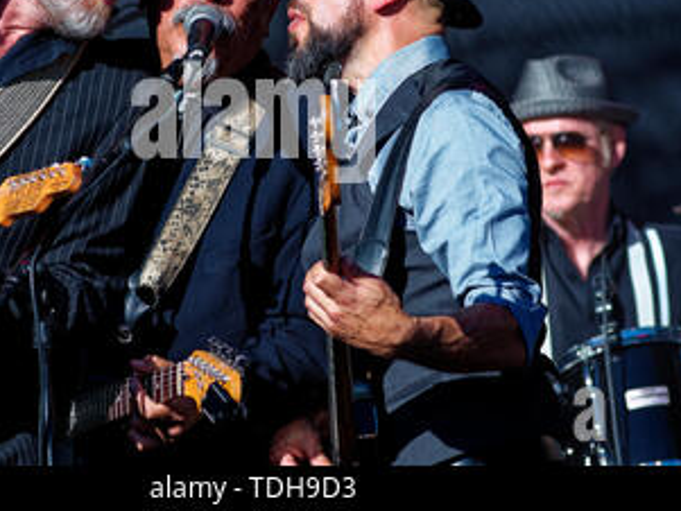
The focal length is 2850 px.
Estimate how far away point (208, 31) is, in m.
6.730
